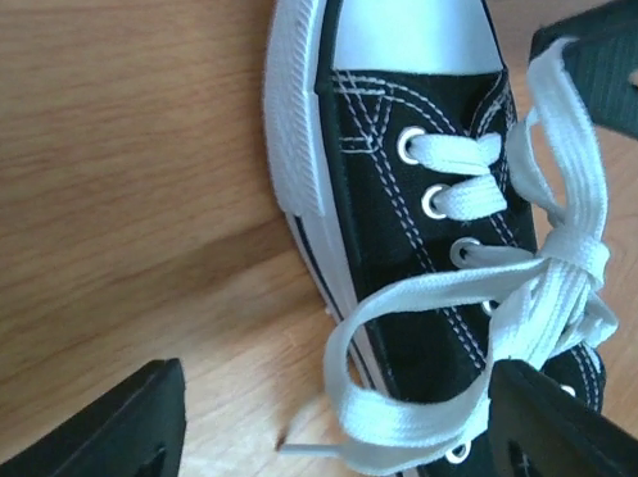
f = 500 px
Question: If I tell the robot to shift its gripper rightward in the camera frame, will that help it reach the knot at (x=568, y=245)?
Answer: Yes

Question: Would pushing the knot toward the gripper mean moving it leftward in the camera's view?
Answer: Yes

